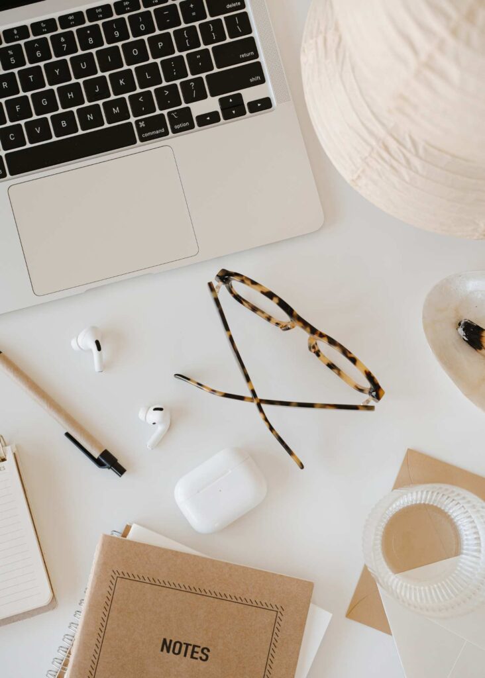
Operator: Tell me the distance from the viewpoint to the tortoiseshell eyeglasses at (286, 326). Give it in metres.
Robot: 0.617 m.
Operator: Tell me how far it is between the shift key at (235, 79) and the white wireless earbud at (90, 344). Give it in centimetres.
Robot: 20.7 cm.
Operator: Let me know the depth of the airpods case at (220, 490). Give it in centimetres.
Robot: 60.7 cm.
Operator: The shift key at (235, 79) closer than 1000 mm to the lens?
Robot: Yes.
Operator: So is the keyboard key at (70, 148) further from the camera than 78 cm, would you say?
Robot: No.
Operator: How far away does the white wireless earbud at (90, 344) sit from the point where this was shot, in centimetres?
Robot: 61.6 cm.
